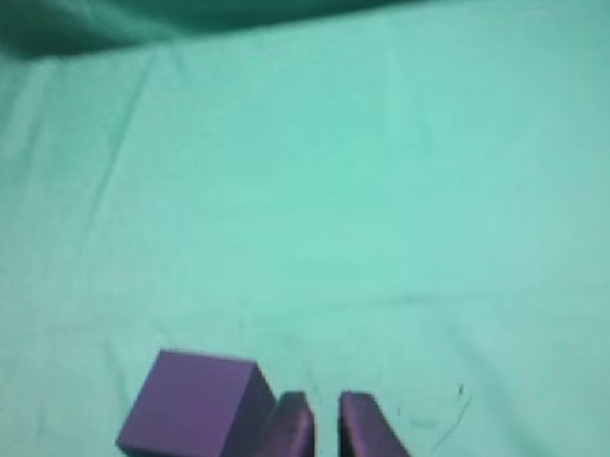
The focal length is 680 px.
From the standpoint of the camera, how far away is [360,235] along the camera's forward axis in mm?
455

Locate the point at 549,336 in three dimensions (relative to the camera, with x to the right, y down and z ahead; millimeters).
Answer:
(134, 59, 369)

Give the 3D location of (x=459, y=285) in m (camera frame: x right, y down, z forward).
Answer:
(0.093, 0.034, 0.408)

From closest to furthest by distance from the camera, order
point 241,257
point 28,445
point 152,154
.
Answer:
point 28,445
point 241,257
point 152,154

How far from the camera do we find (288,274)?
1.469 ft

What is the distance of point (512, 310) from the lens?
0.386 m

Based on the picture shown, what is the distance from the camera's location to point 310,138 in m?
0.541

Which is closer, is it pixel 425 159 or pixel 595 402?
pixel 595 402

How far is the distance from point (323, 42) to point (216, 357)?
0.376 meters

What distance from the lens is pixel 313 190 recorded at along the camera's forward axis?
497 mm

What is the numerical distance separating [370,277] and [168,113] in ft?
0.917

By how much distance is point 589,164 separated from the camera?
0.448m

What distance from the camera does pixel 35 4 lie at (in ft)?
2.333

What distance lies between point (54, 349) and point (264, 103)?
0.265 m

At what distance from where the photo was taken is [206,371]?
0.342 meters

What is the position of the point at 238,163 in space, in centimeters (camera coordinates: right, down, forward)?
(-5.3, -5.2, 54.2)

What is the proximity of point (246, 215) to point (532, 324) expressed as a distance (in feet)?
0.712

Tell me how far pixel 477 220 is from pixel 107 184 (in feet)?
0.990

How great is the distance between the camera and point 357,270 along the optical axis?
435 millimetres

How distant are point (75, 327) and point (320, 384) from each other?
0.181 metres

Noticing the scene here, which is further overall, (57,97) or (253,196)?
(57,97)

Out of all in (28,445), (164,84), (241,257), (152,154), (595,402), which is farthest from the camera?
(164,84)
